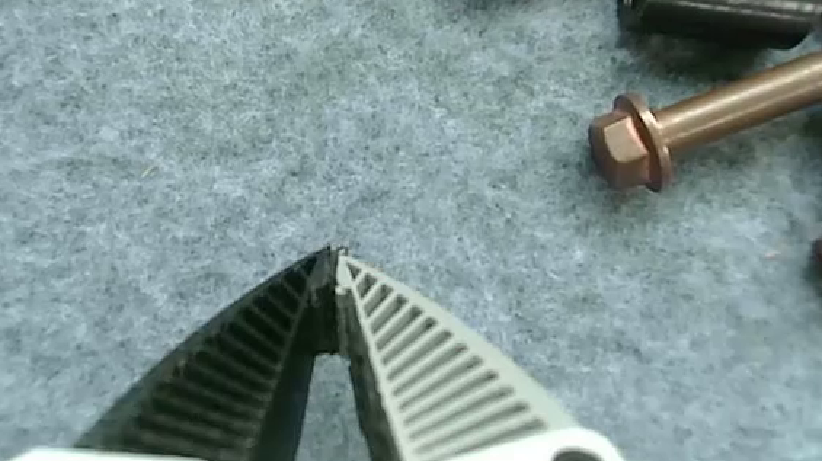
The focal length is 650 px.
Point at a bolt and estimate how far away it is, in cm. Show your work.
Pixel: (709, 118)
Endpoints: (593, 153), (813, 103)
Apparent size = sqrt((813 - 593)**2 + (153 - 103)**2) = 226 px
Actual size ~ 4.2 cm
Depth = focal length * actual size / apparent size = 650 * 4.2 / 226 = 12.1 cm
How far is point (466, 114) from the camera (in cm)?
14.1
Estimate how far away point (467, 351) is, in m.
0.100
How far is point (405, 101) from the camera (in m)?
0.141
